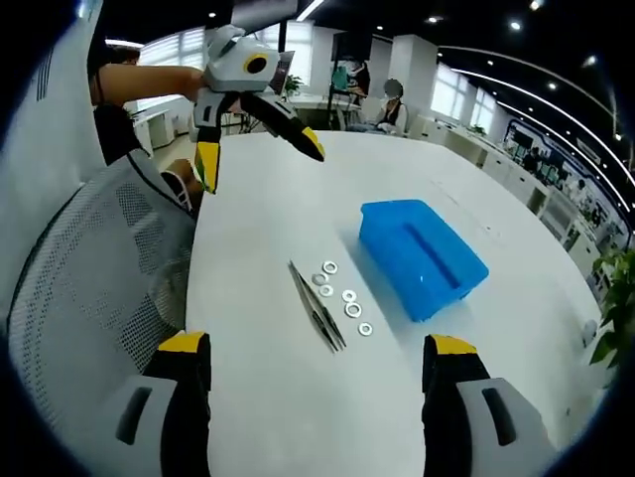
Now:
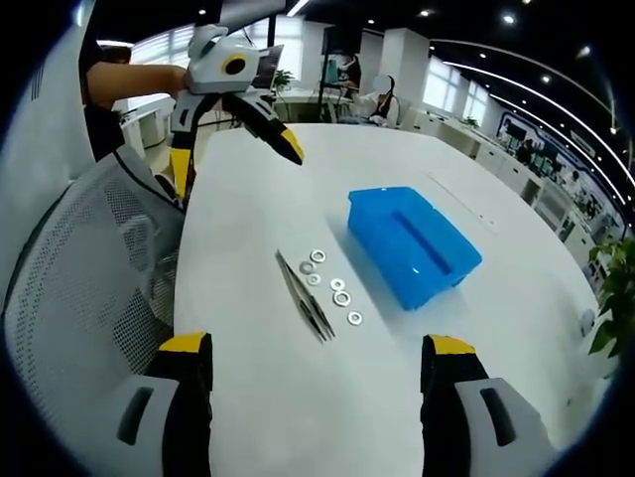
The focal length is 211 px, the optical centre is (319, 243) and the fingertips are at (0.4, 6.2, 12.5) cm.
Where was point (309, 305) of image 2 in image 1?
[322, 316]
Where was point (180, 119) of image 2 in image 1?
[203, 115]
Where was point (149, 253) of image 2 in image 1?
[158, 257]
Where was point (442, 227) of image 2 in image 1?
[450, 240]
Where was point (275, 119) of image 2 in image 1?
[295, 118]
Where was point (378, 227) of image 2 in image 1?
[390, 239]
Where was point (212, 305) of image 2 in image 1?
[223, 313]
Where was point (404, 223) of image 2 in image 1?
[415, 235]
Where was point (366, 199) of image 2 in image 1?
[378, 211]
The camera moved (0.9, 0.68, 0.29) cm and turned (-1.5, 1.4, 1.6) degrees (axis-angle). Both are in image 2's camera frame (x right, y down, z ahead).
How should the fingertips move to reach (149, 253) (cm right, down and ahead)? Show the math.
In image 1: (158, 257)
Lens distortion: too large to triangulate
Depth by eye: about 22.0 cm
Right of the camera: about -23.5 cm
Down from the camera: about 1.4 cm
From the fingertips = (right, down, depth) - fingertips = (-23.5, 1.4, 22.0) - (0.4, 6.2, 12.5) = (-23.9, -4.8, 9.5) cm
If I closed now, would that point be between the fingertips? no
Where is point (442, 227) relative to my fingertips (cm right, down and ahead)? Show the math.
In image 1: (450, 240)
Lens distortion: too large to triangulate
Depth by eye: about 26.2 cm
Right of the camera: about 17.4 cm
Down from the camera: about -2.3 cm
From the fingertips = (right, down, depth) - fingertips = (17.4, -2.3, 26.2) - (0.4, 6.2, 12.5) = (17.0, -8.5, 13.7) cm
If I closed now, would that point be between the fingertips? no
